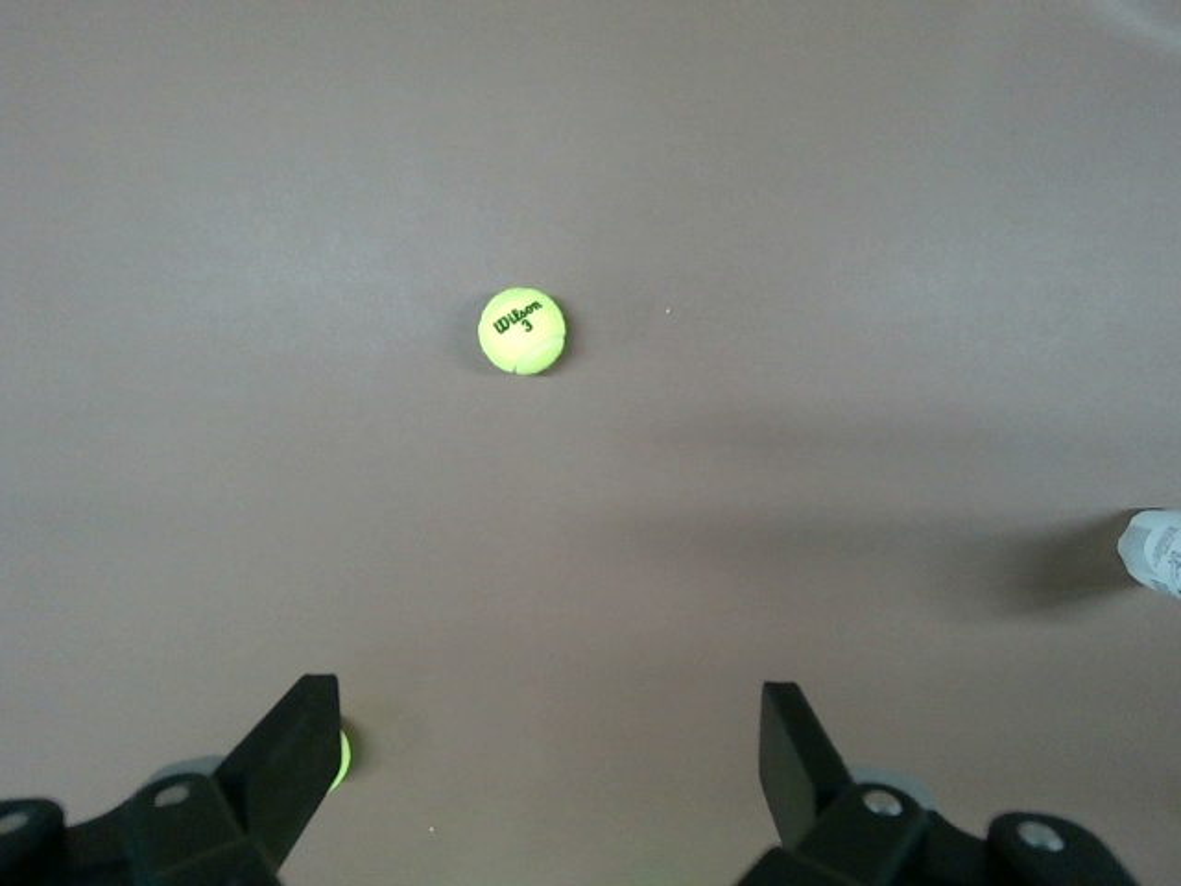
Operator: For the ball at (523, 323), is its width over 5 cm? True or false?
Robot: True
